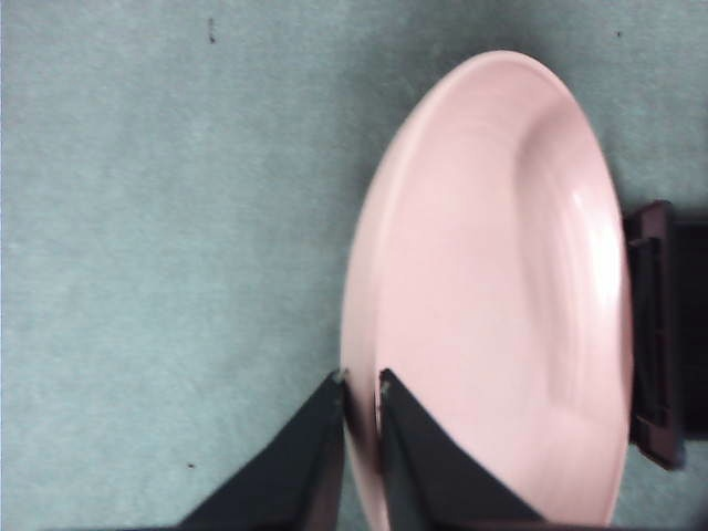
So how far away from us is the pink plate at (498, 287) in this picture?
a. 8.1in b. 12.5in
a.
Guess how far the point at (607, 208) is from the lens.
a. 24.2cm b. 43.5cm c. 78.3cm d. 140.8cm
a.
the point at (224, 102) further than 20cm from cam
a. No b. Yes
b.
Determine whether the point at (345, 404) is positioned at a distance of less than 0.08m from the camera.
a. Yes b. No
b.
